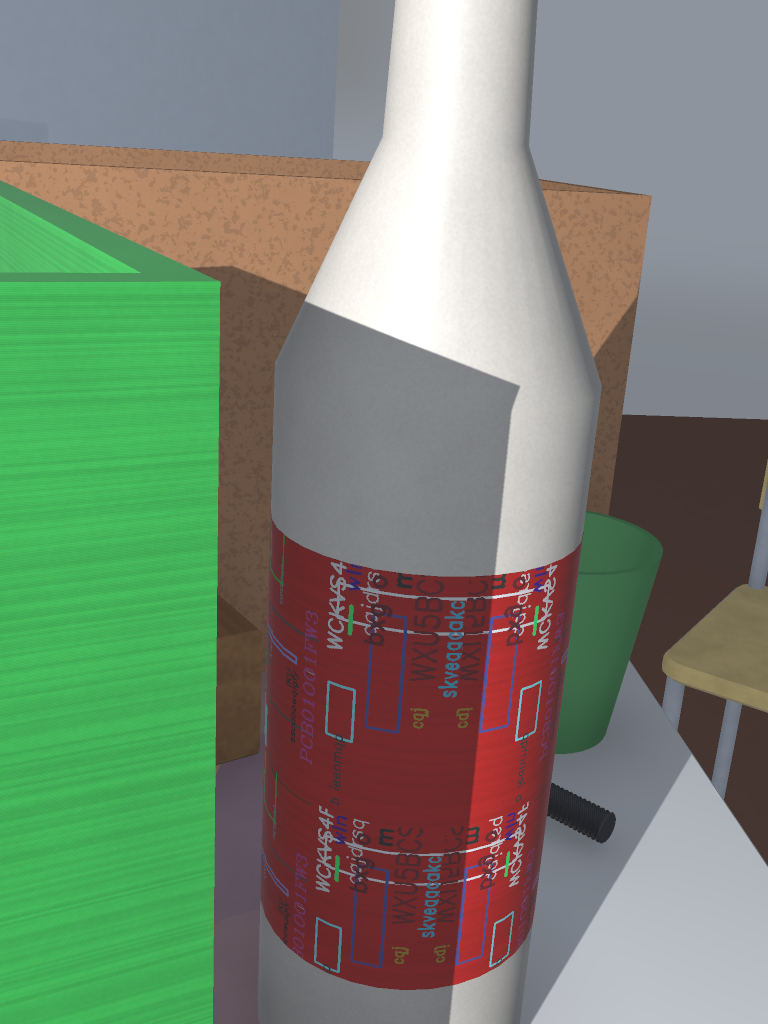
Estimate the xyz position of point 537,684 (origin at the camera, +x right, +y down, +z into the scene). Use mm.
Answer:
(36, 40, 250)

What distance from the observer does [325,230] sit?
0.439 m

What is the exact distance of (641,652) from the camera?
2693 millimetres

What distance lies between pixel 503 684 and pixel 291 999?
0.108 m

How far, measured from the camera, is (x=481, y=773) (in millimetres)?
249

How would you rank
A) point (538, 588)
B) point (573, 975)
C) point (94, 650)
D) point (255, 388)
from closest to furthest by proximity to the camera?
point (94, 650) < point (538, 588) < point (573, 975) < point (255, 388)

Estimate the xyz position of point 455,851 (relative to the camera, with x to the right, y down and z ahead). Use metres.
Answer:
(0.017, 0.080, 0.254)

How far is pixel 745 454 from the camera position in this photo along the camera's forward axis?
4545 mm

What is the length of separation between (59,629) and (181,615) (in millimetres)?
15

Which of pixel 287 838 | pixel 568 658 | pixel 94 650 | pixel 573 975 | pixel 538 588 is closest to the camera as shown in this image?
pixel 94 650

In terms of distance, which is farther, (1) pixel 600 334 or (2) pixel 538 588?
(1) pixel 600 334

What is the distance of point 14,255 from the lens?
0.225 m

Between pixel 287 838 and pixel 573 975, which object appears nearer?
pixel 287 838

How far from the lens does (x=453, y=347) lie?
0.716 ft

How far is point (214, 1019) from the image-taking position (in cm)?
30.4

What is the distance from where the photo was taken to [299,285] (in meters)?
0.444

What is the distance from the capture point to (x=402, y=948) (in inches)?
10.28

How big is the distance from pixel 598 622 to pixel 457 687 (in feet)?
0.636

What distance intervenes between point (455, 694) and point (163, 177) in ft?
0.875

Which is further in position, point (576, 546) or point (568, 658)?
point (568, 658)

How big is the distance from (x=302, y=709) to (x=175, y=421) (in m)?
0.134

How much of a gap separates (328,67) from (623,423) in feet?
7.695

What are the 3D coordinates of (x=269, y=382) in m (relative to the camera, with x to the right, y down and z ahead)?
(-0.048, -0.054, 0.455)
